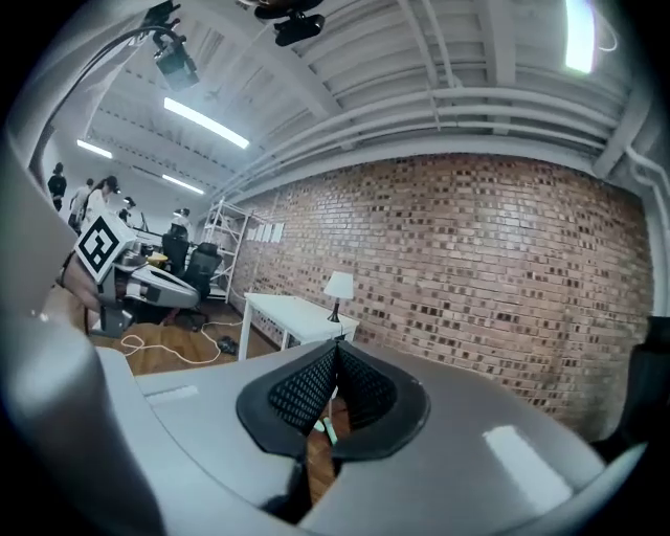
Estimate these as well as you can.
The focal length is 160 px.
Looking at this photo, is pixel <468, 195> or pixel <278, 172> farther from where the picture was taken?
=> From the camera's viewpoint, the farther of pixel <468, 195> and pixel <278, 172> is pixel <278, 172>.
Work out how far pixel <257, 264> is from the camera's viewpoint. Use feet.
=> Looking through the camera, pixel <257, 264> is about 7.7 ft away.
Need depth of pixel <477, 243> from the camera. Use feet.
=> The picture puts pixel <477, 243> at a depth of 2.9 ft.
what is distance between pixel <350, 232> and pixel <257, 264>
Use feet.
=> The direct distance between pixel <350, 232> and pixel <257, 264> works out to 5.4 ft.
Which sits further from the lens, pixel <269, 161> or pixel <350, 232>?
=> In terms of distance to the camera, between pixel <350, 232> and pixel <269, 161> the larger belongs to pixel <269, 161>.
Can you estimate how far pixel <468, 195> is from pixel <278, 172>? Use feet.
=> The real-world distance between pixel <278, 172> and pixel <468, 195> is approximately 9.6 ft.
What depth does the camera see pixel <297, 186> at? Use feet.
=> The estimated depth of pixel <297, 186> from the camera is 7.2 ft.
